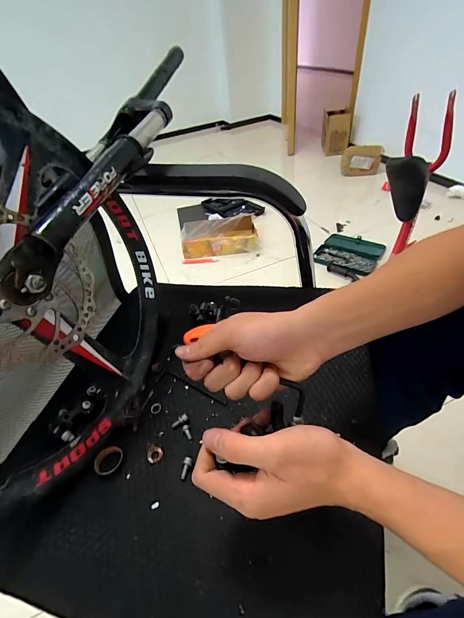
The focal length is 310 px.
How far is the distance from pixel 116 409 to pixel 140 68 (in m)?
0.78

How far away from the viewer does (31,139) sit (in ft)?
1.15

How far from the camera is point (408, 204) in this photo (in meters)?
1.00

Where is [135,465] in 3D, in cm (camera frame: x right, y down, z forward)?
(-11.1, 18.0, 35.0)

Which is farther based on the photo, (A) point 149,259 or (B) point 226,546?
(A) point 149,259

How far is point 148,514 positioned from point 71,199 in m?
0.33

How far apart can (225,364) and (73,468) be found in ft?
0.74

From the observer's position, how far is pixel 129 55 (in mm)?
668

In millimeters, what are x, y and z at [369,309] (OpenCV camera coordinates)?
(124, 1, 276)

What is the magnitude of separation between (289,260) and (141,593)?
123.5cm

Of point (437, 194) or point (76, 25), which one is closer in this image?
point (76, 25)

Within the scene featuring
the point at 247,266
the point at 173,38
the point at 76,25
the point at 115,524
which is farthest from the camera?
the point at 247,266

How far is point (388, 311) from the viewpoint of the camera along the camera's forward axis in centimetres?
28.4

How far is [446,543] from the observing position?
183 millimetres

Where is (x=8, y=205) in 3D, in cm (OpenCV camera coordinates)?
(-23.8, -11.0, 32.5)

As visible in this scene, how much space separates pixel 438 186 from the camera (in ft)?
5.09

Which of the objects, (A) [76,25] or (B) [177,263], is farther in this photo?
(B) [177,263]

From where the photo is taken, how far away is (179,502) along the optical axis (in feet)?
1.04

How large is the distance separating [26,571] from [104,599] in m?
0.09

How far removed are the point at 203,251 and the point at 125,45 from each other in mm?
831

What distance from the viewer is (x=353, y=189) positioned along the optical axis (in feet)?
5.94

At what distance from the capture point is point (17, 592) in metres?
0.29

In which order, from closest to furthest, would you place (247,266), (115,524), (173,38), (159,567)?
1. (159,567)
2. (115,524)
3. (173,38)
4. (247,266)
